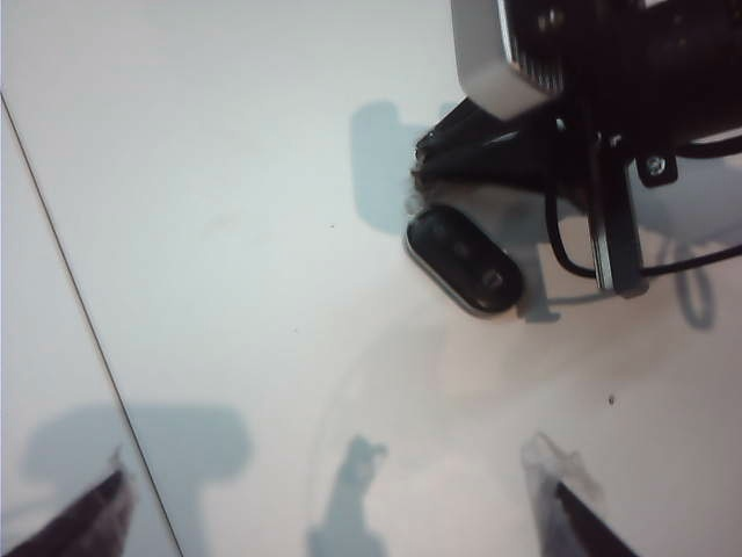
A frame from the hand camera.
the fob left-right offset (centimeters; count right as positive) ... 4
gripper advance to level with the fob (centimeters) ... 18
